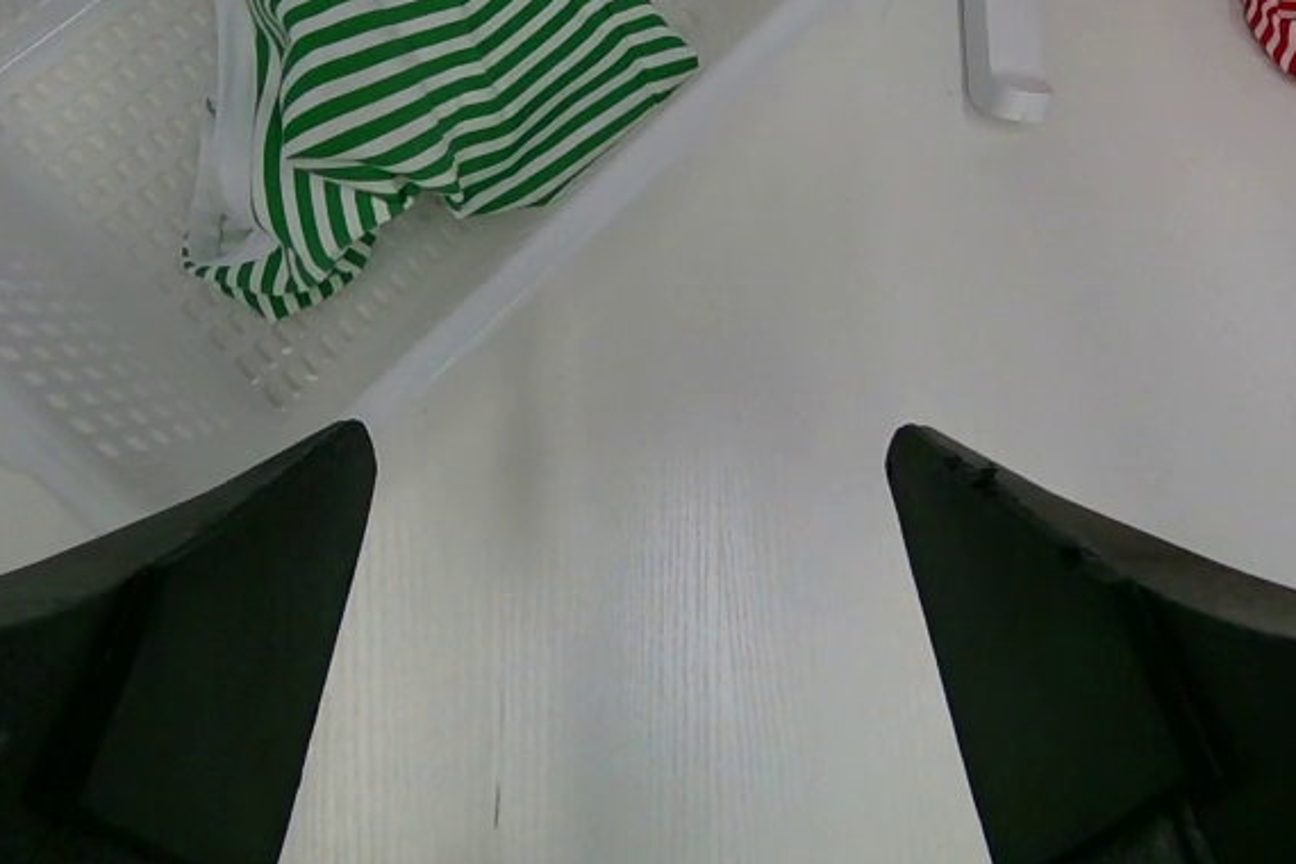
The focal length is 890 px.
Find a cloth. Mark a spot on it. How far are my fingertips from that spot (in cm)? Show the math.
Where the fingertips would meet: pixel (637, 444), depth ≈ 14.9 cm
Cloth: pixel (435, 26), depth ≈ 29.6 cm
Ahead = object depth − fingertip depth = 29.6 − 14.9 = 14.7 cm
Right of the fingertips ≈ -7.0 cm
Down from the fingertips ≈ -12.1 cm
Distance = √(ahead² + right² + down²) = √(14.7² + (-7.0)² + (-12.1)²) = 20.3 cm
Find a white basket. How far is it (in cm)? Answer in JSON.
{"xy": [96, 367], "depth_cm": 29.7}
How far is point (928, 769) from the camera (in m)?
0.373
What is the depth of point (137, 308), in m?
0.349
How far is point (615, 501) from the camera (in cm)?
37.2
